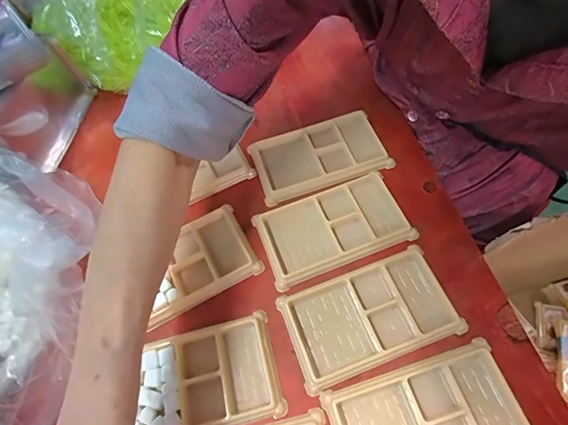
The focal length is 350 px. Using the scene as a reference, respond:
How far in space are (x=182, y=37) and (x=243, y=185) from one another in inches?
6.66

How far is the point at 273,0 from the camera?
8.30 inches

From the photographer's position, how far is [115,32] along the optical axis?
17.14 inches

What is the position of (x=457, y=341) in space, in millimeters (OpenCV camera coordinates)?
(140, 104, 281)

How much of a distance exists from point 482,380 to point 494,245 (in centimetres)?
16.7

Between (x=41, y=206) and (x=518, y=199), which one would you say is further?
(x=518, y=199)

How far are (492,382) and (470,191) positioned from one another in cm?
19.9

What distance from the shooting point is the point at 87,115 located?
423mm

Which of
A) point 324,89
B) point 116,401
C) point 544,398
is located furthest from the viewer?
point 324,89

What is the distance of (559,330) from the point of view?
597 millimetres

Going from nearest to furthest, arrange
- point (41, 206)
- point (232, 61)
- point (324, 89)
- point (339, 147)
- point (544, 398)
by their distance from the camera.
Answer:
point (232, 61) < point (544, 398) < point (41, 206) < point (339, 147) < point (324, 89)

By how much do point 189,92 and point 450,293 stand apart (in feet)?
0.862

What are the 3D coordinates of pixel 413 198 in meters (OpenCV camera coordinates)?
(0.128, -0.014, 0.345)

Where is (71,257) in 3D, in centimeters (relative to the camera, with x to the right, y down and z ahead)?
(-18.1, 3.8, 29.5)

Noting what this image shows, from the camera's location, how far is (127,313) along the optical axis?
0.200 m

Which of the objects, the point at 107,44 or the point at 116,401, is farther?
the point at 107,44

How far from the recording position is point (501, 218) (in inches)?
16.05

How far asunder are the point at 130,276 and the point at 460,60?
0.267 metres

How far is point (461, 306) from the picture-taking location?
29.5 cm

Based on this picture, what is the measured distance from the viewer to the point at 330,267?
312mm

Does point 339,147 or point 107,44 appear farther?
point 107,44

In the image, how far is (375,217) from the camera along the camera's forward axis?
1.094 feet

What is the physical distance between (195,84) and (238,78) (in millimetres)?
29
